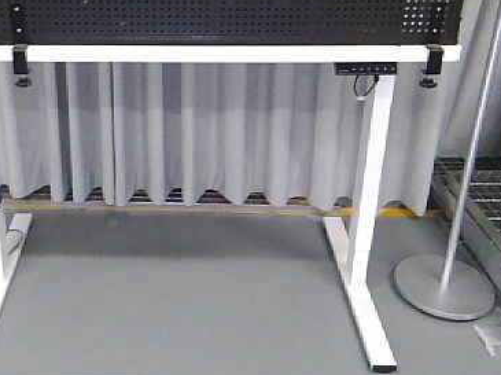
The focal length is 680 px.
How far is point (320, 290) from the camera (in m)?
1.988
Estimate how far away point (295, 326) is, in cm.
188.5
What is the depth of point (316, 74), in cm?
218.8
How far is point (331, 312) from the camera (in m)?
1.924
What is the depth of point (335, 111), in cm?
218.0
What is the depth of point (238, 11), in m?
1.413
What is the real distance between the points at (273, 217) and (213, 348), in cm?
66.7
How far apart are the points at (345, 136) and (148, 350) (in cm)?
100.9
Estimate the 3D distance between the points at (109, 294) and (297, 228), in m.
0.697
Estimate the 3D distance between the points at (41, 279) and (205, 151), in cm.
69.7
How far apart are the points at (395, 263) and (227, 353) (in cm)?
71.4
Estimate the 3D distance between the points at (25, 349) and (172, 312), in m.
0.414
